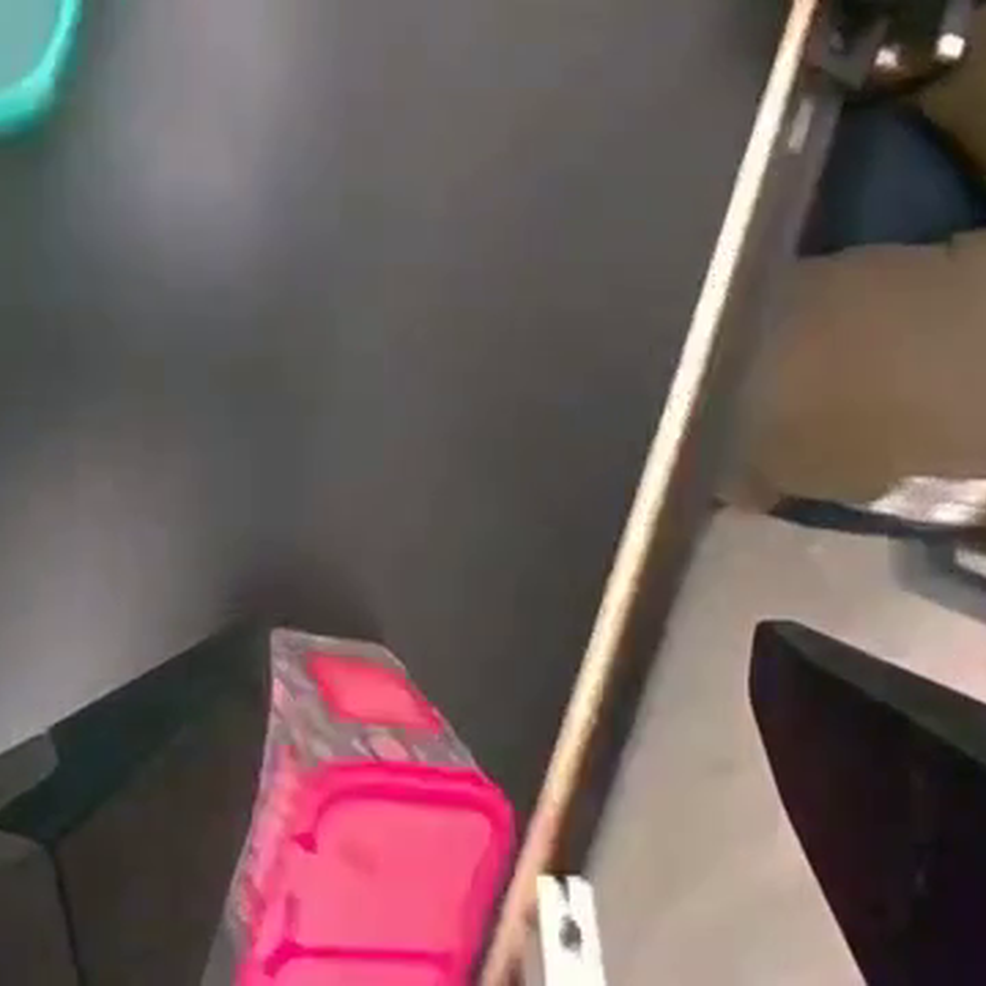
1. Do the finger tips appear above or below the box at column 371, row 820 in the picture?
Above.
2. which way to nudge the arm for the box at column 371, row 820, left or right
Left.
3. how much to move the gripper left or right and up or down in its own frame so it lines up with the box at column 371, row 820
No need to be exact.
Left: 2cm, down: 6cm.
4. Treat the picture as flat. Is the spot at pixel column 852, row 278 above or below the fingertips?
Above.
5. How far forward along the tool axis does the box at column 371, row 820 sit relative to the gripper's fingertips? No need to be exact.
4cm.
